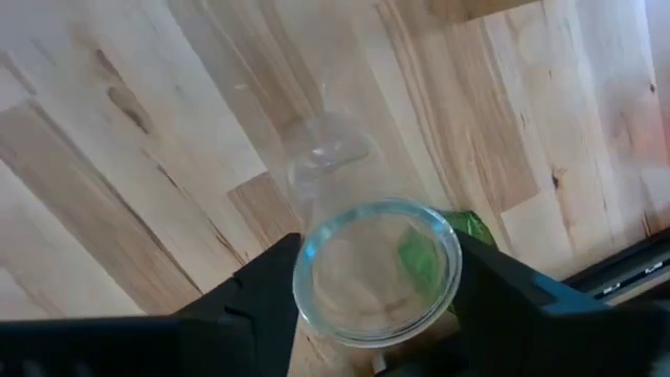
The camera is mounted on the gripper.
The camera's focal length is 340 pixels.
Prompt: Need depth of pixel column 567, row 65 from the camera.
A. 98 centimeters
B. 23 centimeters
C. 11 centimeters
D. 47 centimeters
Response: B

Prompt: Need depth of pixel column 448, row 105 from the camera.
A. 76 centimeters
B. 50 centimeters
C. 34 centimeters
D. 22 centimeters
Response: D

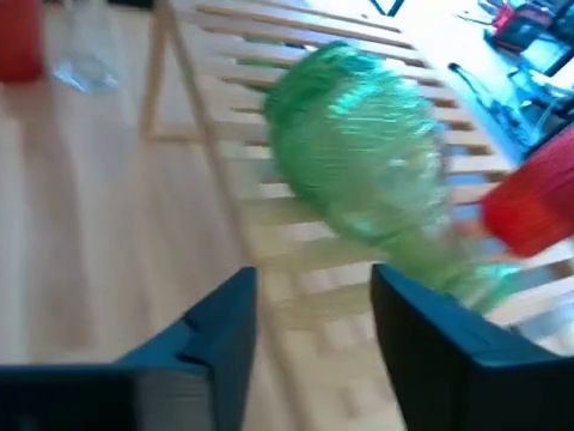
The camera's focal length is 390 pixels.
Prompt: Need depth of pixel column 261, row 97 from the camera.
A. 12 centimeters
B. 6 centimeters
C. 25 centimeters
Response: C

Prompt: Need depth of pixel column 276, row 97 from the camera.
A. 31 centimeters
B. 9 centimeters
C. 5 centimeters
D. 17 centimeters
Response: D

